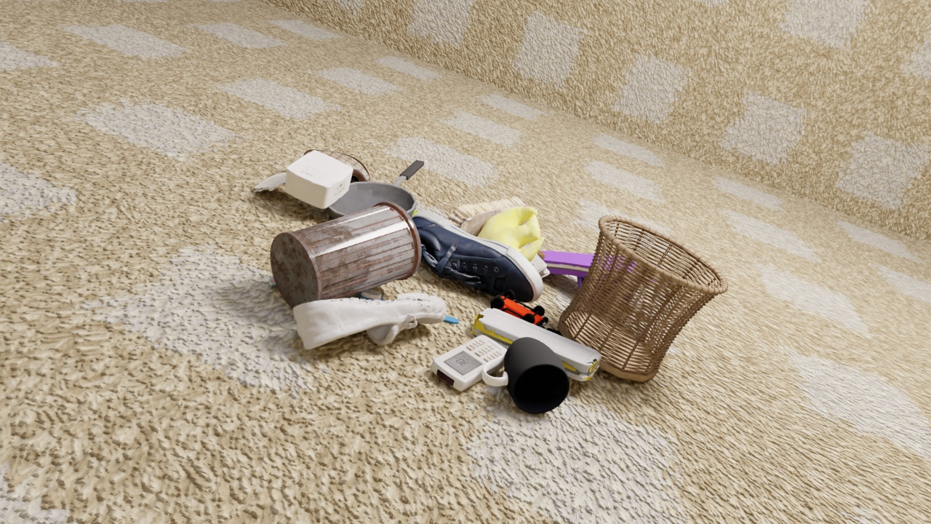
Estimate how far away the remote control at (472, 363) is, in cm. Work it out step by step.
Opposite edges: (440, 378), (503, 346)
Real size across the line of sight ≈ 10.5 cm
Size in the image = √((503 - 440)² + (378 - 346)²) = 71 px
Focal length ≈ 670 px
Distance = focal length · real size / size in the image = 670 · 10.5 / 71 = 99.1 cm
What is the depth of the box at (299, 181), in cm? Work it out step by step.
Opposite edges: (255, 190), (352, 168)
Real size across the line of sight ≈ 19.1 cm
Size in the image = √((352 - 255)² + (190 - 168)²) = 99 px
Distance = focal length · real size / size in the image = 670 · 19.1 / 99 = 129.3 cm
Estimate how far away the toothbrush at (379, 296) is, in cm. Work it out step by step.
Opposite edges: (361, 292), (459, 320)
Real size across the line of sight ≈ 16.5 cm
Size in the image = √((459 - 361)² + (320 - 292)²) = 102 px
Distance = focal length · real size / size in the image = 670 · 16.5 / 102 = 108.4 cm
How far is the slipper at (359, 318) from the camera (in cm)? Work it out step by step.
Opposite edges: (296, 324), (446, 313)
Real size across the line of sight ≈ 21.8 cm
Size in the image = √((446 - 296)² + (324 - 313)²) = 150 px
Distance = focal length · real size / size in the image = 670 · 21.8 / 150 = 97.4 cm
